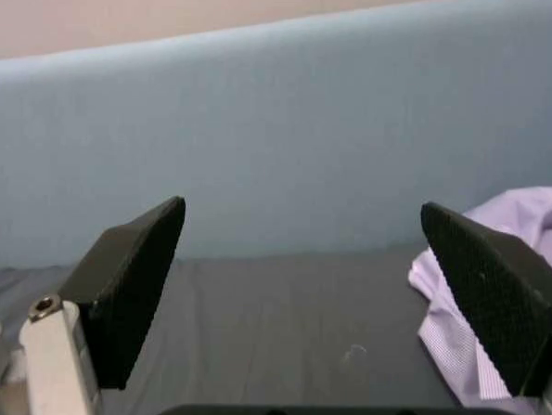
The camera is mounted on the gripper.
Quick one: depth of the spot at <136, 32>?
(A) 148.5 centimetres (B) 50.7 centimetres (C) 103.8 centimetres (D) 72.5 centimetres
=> D
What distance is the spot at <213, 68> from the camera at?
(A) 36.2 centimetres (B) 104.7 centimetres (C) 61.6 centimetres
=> C
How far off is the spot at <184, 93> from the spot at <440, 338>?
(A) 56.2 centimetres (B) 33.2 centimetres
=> A
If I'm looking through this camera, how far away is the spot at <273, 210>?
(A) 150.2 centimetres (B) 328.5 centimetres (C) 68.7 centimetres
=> C
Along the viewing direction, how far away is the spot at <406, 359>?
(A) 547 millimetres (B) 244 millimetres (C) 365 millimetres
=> C
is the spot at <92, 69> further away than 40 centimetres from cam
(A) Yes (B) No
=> A
